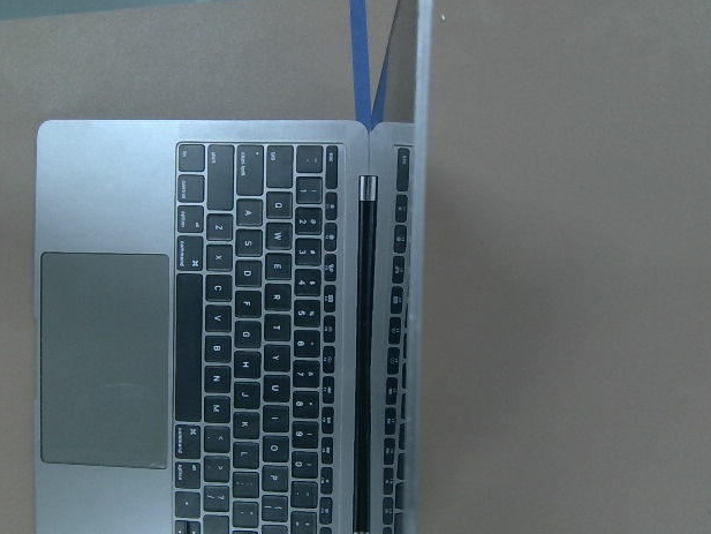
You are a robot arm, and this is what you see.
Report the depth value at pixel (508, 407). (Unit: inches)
13.2
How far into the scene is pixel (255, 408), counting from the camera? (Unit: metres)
0.335
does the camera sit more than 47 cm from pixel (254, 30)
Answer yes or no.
no
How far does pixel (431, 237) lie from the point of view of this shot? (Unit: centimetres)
33.4
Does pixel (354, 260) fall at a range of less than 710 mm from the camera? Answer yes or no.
yes
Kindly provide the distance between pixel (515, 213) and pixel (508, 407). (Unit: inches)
4.8
